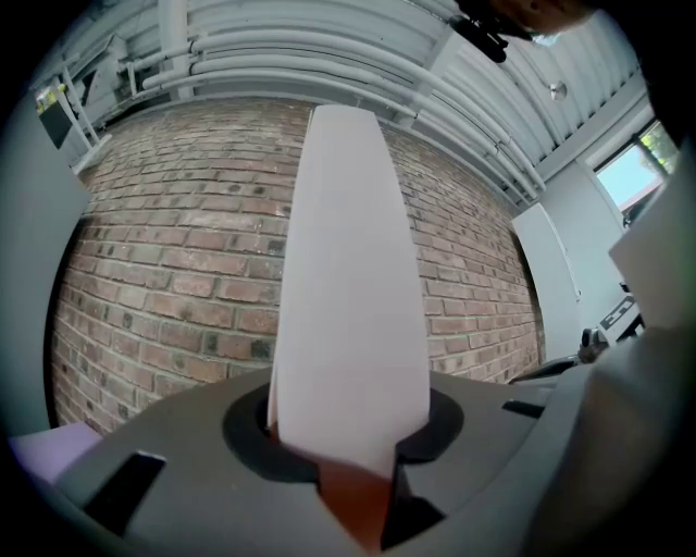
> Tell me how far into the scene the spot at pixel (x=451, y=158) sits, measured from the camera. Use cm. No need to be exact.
107
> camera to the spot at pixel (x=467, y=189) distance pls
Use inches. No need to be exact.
35
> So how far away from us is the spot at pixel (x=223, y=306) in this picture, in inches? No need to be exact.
12
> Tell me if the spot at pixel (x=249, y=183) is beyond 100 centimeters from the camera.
Nope
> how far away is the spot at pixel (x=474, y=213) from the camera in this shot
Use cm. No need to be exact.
78
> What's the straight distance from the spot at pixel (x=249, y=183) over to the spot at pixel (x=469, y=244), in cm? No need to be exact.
89
